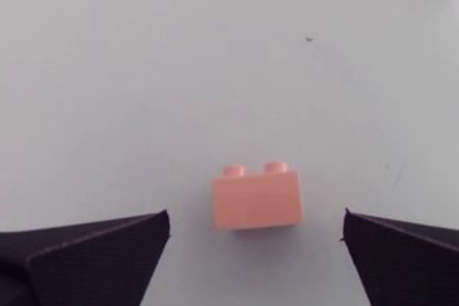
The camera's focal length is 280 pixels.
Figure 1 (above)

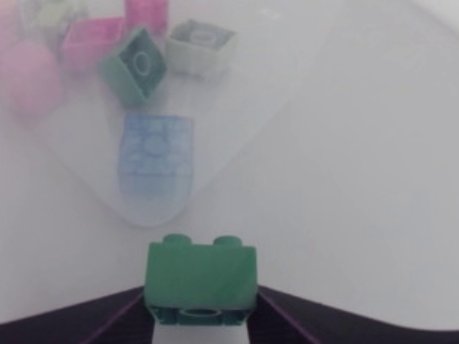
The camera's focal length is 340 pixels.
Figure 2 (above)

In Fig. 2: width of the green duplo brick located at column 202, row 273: 31 mm
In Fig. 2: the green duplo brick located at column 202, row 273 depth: 94 mm
